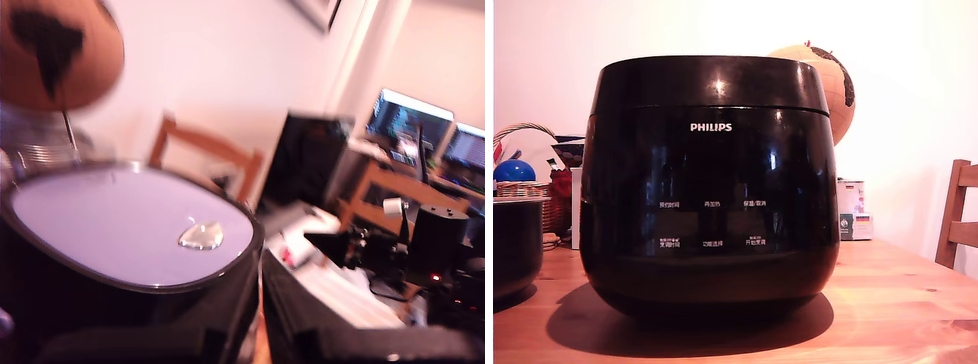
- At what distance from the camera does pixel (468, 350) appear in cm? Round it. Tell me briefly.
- It's 5 cm away.
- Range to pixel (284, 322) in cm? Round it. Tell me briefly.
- About 8 cm.
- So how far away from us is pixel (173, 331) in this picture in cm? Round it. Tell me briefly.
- The depth is 6 cm.
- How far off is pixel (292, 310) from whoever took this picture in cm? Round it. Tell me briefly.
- Approximately 9 cm.
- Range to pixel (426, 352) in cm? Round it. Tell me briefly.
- 5 cm from the camera.
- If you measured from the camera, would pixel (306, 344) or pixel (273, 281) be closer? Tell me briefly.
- That's pixel (306, 344).
